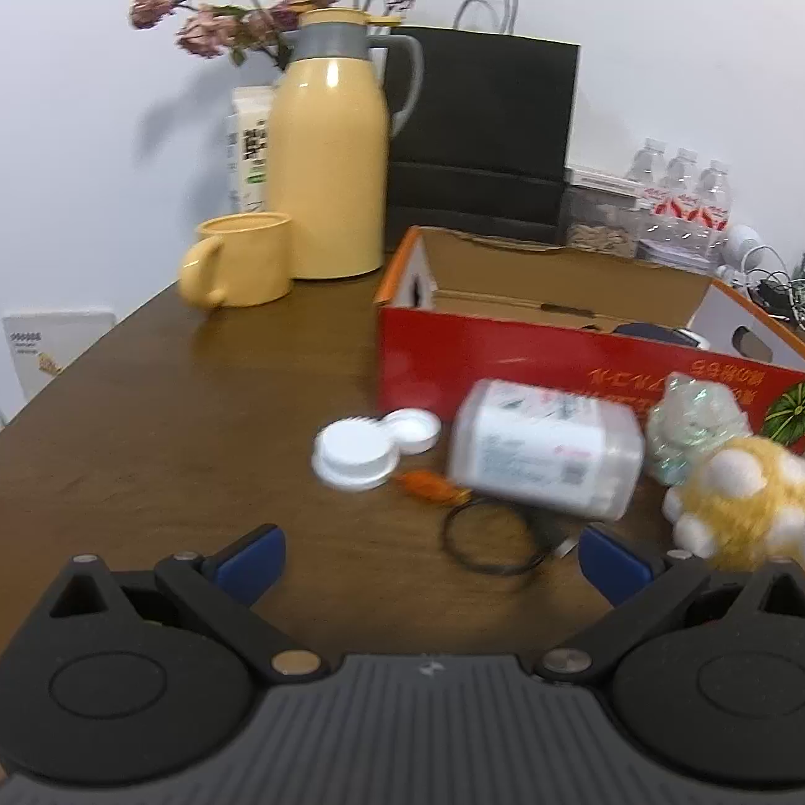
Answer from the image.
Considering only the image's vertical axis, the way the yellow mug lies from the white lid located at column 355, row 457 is up.
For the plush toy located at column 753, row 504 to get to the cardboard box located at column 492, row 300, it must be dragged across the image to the left.
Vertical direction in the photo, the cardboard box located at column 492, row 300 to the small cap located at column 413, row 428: down.
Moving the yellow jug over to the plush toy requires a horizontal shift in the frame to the right.
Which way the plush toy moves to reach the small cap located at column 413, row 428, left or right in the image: left.
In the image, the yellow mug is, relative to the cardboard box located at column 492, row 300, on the left.
